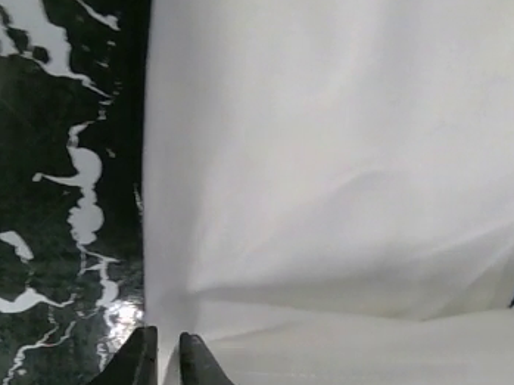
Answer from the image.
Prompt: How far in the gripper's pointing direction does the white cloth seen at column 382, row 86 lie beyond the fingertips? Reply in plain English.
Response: The approach depth from the fingertips to the white cloth is about 4cm.

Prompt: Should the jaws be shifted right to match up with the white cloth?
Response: Yes

